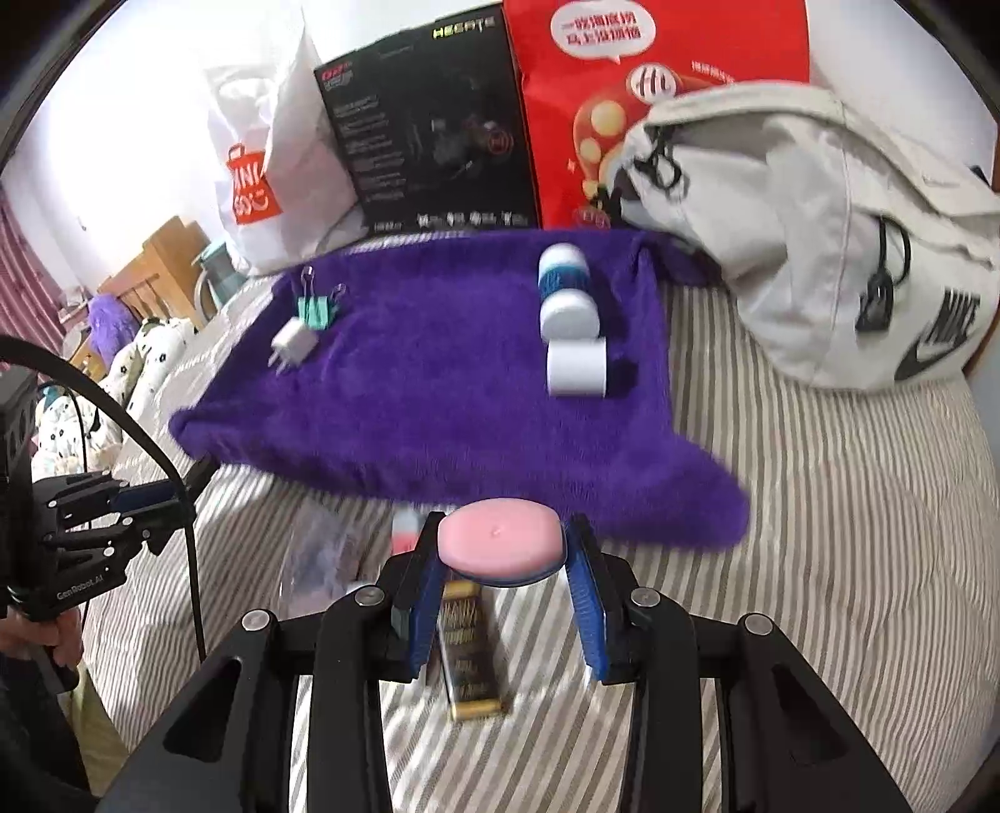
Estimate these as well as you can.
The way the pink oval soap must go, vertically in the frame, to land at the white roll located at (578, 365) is up.
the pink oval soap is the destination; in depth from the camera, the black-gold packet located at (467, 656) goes closer
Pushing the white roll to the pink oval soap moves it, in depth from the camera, closer
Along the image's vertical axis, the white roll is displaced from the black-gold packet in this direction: up.
